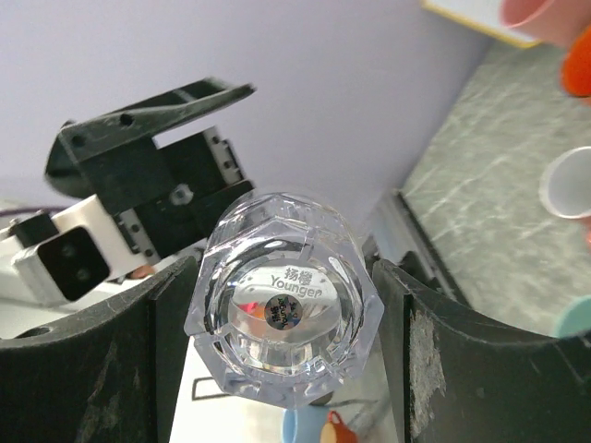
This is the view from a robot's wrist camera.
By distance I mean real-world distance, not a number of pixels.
Q: how far apart the spot at pixel [386, 66] and the spot at pixel [93, 132]
Reply in plain English.
A: Just about 22.5in.
Q: how far apart the spot at pixel [195, 45] and the spot at pixel [419, 101]
Reply in plain English.
A: Just about 16.7in.
Q: how far apart the spot at pixel [247, 221] and the spot at pixel [509, 136]
Reply in plain English.
A: Just about 20.9in.
Q: Say the depth of the spot at pixel [93, 132]. Reply in plain English.
A: The depth is 8.6in.
Q: I need to know: is the spot at pixel [386, 66] over 60in from the camera?
A: No.
Q: depth of the spot at pixel [419, 101]
Reply in plain English.
A: It's 27.7in away.
Q: From the camera's point of view, is the spot at pixel [247, 221] more than 8in away?
A: No.
